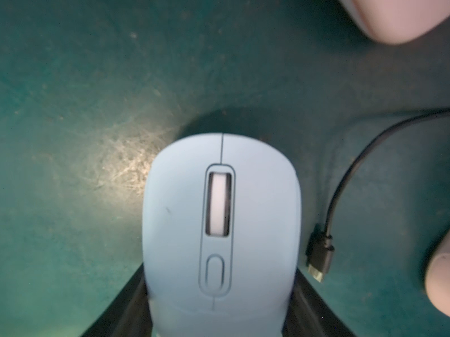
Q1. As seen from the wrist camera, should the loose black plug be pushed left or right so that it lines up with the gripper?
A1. left

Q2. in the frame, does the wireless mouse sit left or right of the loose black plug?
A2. left

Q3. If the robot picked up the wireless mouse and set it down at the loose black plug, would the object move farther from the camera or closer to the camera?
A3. farther

